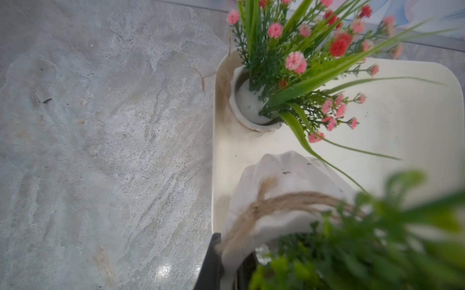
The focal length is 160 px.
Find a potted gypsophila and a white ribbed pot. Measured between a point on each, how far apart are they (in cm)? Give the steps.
Potted gypsophila: pixel (298, 52), depth ≈ 10.2 cm
White ribbed pot: pixel (246, 104), depth ≈ 20.6 cm
Gap across the image ≈ 2.3 cm
Depth gap = 20.6 - 10.2 = 10.4 cm
Distance = sqrt(gap across the image^2 + depth gap^2) = sqrt(2.3^2 + 10.4^2) = 10.7 cm
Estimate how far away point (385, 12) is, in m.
0.305
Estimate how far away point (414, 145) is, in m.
0.311
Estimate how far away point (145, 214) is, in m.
0.250
